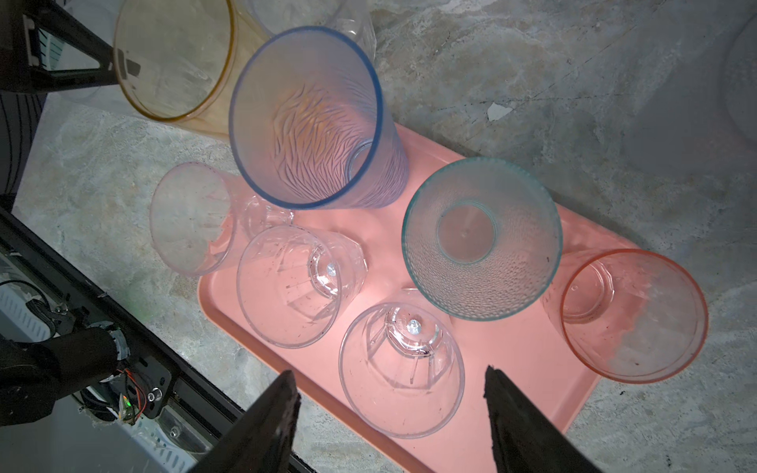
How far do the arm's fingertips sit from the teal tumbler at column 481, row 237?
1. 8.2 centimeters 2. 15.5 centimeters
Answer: 1
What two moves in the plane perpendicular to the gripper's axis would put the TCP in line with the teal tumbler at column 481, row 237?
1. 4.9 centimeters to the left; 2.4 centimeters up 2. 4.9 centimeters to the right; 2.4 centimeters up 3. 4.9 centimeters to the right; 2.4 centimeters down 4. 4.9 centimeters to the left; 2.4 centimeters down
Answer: 2
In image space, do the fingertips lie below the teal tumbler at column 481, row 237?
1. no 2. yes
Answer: 2
